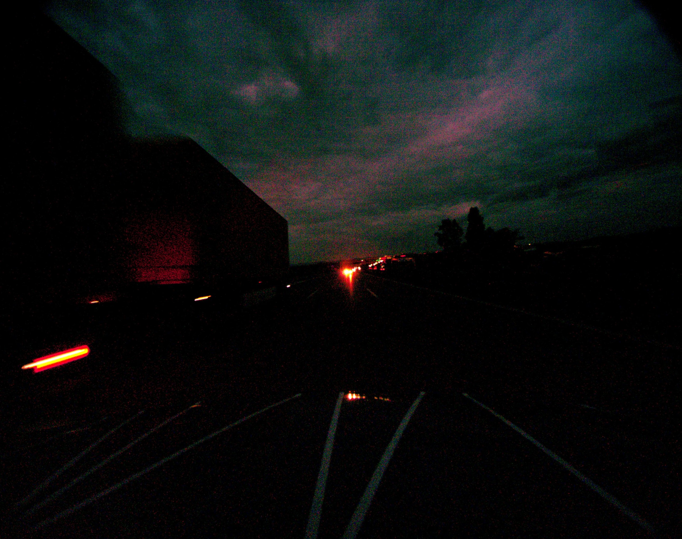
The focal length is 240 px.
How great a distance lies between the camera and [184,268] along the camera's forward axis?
176 inches

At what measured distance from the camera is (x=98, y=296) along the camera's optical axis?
104 inches

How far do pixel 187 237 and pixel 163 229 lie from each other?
515mm

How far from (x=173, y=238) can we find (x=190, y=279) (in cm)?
84

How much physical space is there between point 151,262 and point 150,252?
0.59 feet

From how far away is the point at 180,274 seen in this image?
4482 mm

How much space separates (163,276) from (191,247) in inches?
29.6

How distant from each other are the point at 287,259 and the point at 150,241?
714 centimetres

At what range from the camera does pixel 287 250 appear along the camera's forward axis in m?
11.5

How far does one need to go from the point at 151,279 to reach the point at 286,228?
747 cm

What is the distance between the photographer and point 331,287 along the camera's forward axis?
21.4m

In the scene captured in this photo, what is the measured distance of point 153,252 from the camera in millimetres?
4516

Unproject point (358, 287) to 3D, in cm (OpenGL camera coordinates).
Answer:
(138, -133, -2092)

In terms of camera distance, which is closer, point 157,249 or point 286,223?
point 157,249

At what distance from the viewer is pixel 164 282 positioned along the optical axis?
4.46m

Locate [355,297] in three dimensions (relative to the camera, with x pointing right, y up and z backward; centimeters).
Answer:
(80, -146, -1412)

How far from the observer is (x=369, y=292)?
16609 mm

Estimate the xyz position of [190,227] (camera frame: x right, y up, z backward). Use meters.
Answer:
(-2.80, 0.83, -4.42)

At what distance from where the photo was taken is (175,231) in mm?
4470

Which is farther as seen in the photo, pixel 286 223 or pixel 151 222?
pixel 286 223
